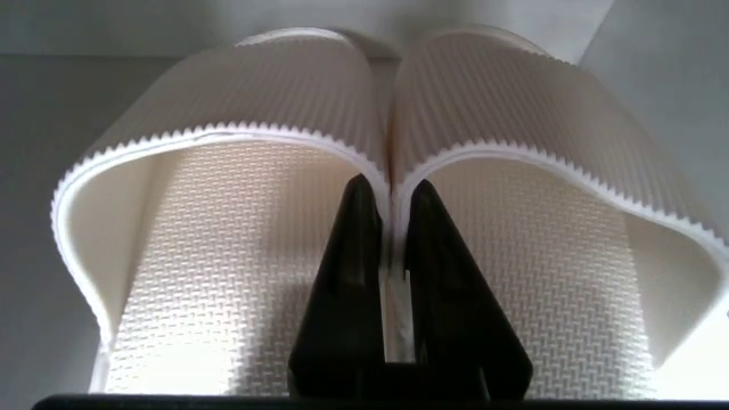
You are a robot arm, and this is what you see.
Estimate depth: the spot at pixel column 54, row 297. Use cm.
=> 19.0 cm
